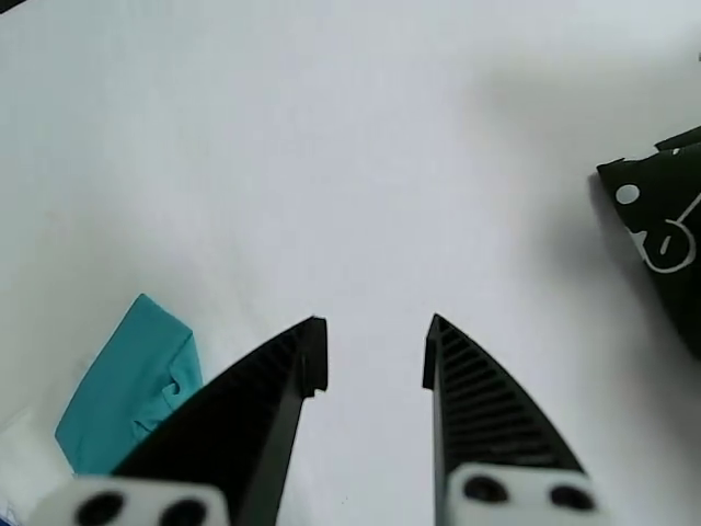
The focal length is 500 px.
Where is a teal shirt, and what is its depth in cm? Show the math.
Pixel: (126, 384)
Opposite edges: (75, 472), (182, 324)
Apparent span = √((182 - 75)² + (472 - 324)²) = 183 px
Real span ≈ 11.9 cm
Distance = focal length · real span / apparent span = 500 · 11.9 / 183 = 32.5 cm
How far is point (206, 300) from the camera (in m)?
0.308
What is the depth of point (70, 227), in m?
0.324
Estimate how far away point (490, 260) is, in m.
0.280
